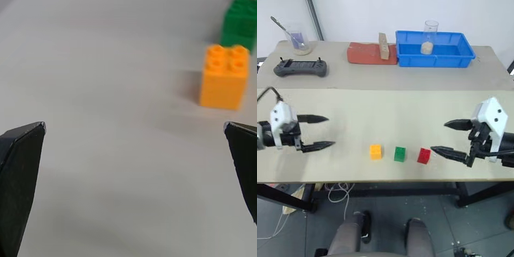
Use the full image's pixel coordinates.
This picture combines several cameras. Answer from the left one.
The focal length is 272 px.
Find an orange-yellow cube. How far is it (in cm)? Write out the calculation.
Pixel: (224, 76)
Edge pixels: (221, 108), (228, 47)
Span in the image = sqrt((228 - 221)**2 + (108 - 47)**2) = 61 px
True span ~ 4.6 cm
Depth = focal length * true span / span in the image = 272 * 4.6 / 61 = 20.5 cm
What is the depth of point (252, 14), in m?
0.22
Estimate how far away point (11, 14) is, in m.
0.35
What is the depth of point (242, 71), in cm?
18.6
